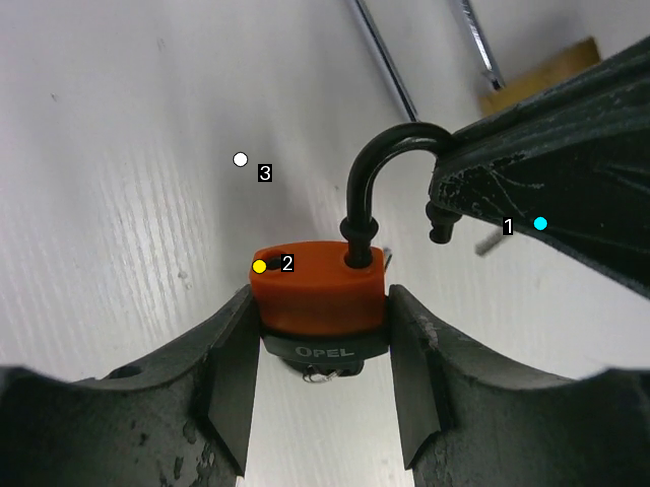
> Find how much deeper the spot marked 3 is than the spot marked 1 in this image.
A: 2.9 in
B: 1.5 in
A: 2.9 in
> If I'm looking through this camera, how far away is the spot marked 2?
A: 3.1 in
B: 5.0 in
B: 5.0 in
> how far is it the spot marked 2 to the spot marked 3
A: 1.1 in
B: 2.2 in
B: 2.2 in
